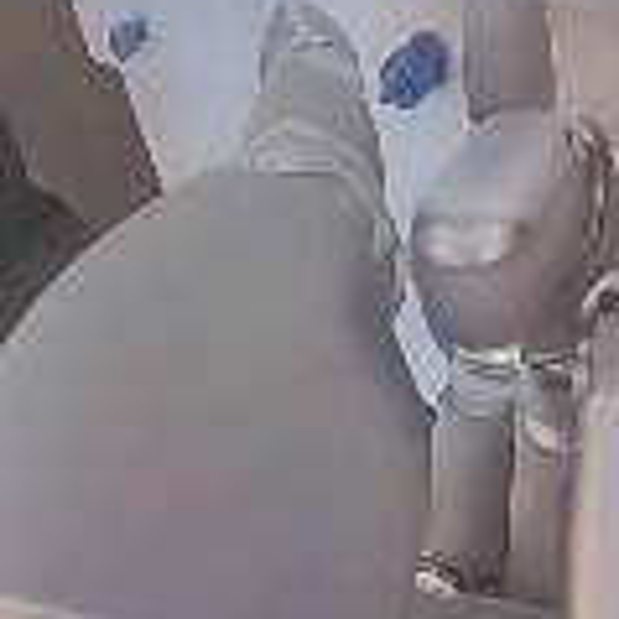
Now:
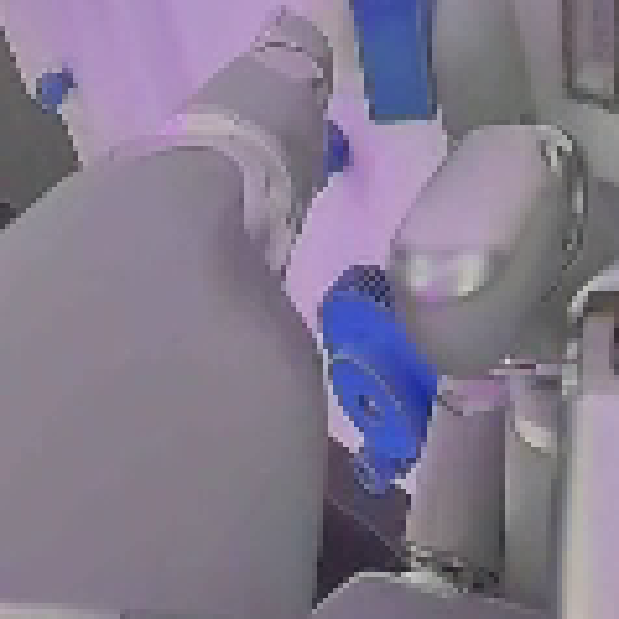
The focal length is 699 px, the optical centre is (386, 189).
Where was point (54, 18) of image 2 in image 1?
out of view
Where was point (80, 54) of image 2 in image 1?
out of view
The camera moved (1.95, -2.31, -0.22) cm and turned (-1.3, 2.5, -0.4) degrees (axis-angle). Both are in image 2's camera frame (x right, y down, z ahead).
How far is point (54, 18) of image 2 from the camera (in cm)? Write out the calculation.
Same point in image 1: out of view, so can't triangulate
Depth ≈ 25.5 cm
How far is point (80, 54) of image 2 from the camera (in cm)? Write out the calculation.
Same point in image 1: out of view, so can't triangulate
Depth ≈ 25.3 cm
